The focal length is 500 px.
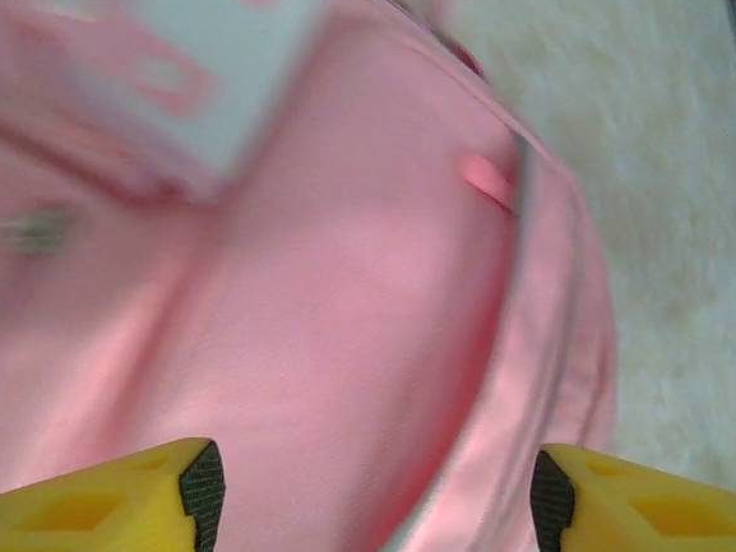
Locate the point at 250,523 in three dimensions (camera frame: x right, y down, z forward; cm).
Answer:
(-4.0, 8.5, 17.0)

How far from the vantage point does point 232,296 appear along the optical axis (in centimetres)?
16.8

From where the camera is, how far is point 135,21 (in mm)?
163

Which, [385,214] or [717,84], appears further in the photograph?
[717,84]

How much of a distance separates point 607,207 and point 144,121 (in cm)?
35.4

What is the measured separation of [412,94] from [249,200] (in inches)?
3.24

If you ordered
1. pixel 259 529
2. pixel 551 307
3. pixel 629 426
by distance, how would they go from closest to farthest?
pixel 259 529 < pixel 551 307 < pixel 629 426

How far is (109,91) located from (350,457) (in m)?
0.15

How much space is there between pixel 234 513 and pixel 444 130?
16.6 cm

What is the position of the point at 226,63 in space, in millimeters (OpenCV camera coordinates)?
(-49, -74, 174)

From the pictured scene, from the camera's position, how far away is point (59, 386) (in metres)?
0.15

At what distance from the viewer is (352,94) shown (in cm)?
19.2

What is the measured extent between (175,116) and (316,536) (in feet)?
0.50

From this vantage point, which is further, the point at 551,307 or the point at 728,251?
the point at 728,251

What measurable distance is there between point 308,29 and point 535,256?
13.1 centimetres

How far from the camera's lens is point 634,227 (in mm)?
407

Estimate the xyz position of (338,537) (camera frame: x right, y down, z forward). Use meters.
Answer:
(-0.011, 0.094, 0.179)

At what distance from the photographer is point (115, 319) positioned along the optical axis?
0.500 feet

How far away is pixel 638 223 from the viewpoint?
409 millimetres

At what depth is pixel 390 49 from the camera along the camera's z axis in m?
0.20

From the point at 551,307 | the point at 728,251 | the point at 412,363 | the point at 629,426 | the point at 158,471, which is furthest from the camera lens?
the point at 728,251

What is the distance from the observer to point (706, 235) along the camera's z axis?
43.9 cm

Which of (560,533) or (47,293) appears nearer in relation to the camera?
(560,533)
